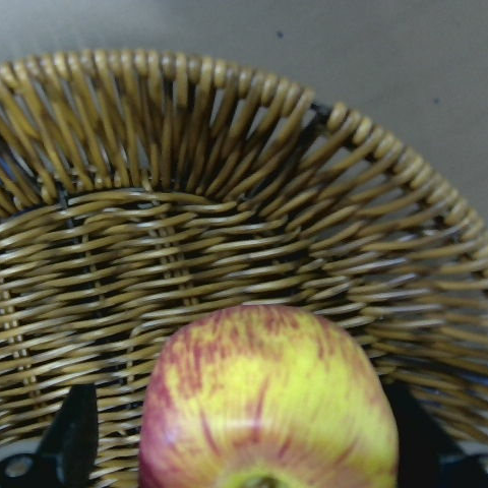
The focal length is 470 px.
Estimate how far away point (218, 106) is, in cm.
12.6
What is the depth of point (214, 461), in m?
0.101
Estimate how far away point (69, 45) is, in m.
0.151
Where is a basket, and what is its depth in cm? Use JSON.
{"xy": [67, 205], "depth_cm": 15.5}
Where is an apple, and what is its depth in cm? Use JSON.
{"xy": [265, 397], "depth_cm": 10.1}
